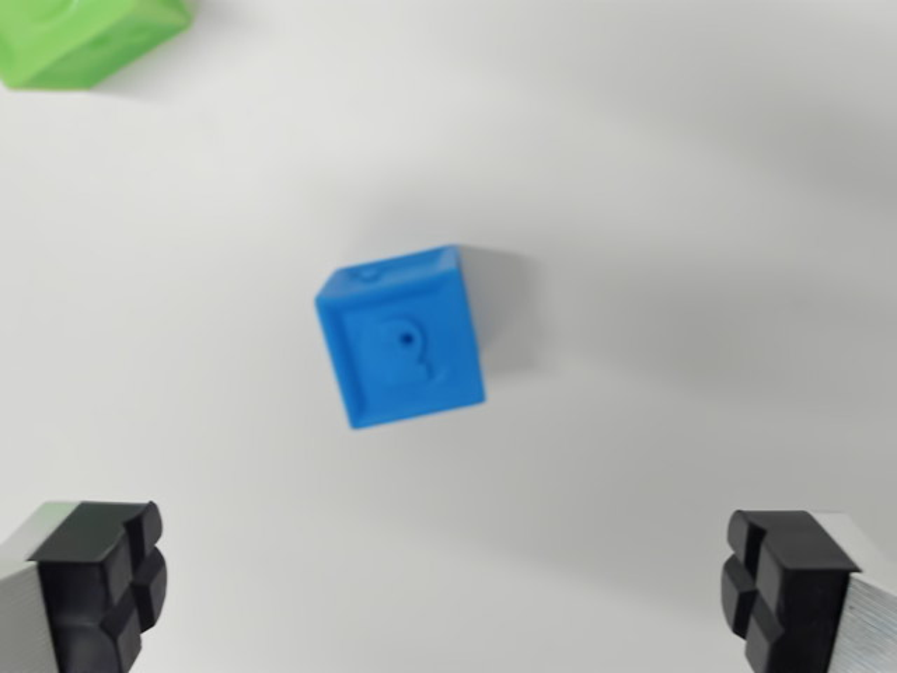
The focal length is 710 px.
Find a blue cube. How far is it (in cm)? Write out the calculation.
Location: (397, 323)
Endpoints: (331, 352), (471, 323)
Apparent size = √((471 - 331)² + (352 - 323)²) = 143 px
Actual size ≈ 5.3 cm
Distance from the camera = focal length · actual size / apparent size = 710 · 5.3 / 143 = 26.3 cm
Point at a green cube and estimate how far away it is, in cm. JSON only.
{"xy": [58, 42], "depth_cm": 23.4}
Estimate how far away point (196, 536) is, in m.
0.341
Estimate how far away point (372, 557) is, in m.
0.346
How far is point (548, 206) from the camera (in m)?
0.298
